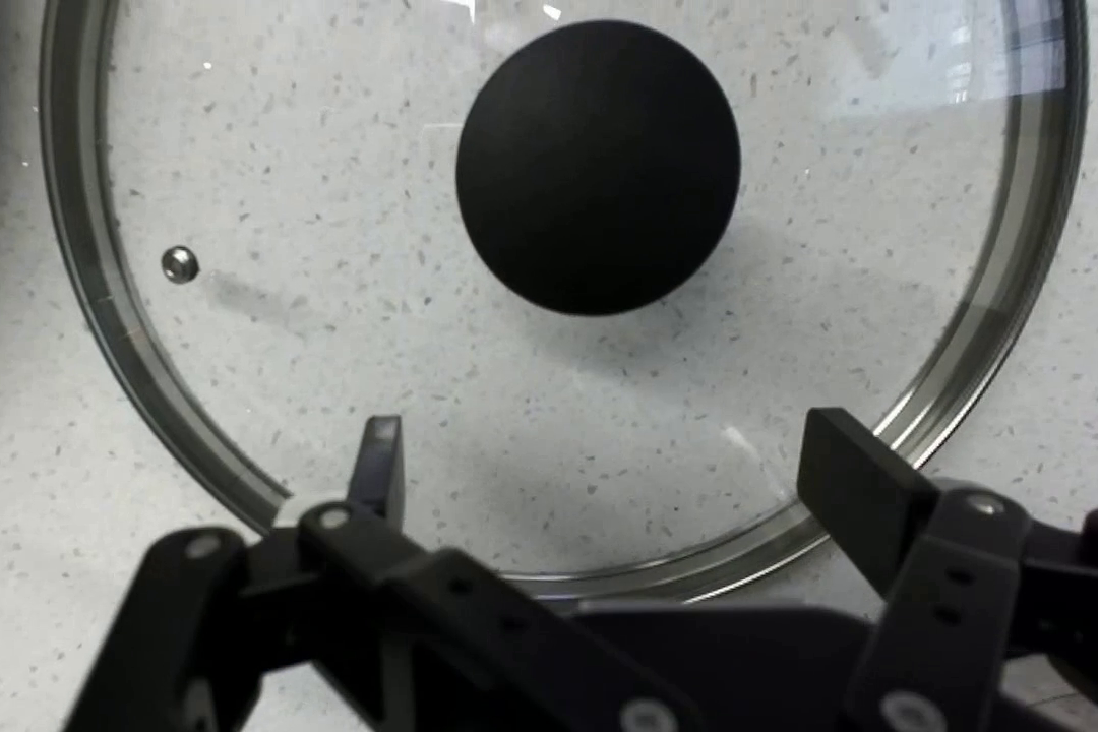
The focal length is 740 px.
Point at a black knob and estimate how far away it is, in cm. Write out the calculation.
Position in the image: (599, 154)
Edges: (456, 168), (740, 168)
Apparent size = 740 - 456 = 284 px
Real size ≈ 5.7 cm
Depth = focal length × real size / apparent size = 740 × 5.7 / 284 = 14.9 cm
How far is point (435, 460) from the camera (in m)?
0.237
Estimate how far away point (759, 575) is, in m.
0.242
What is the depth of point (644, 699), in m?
0.070
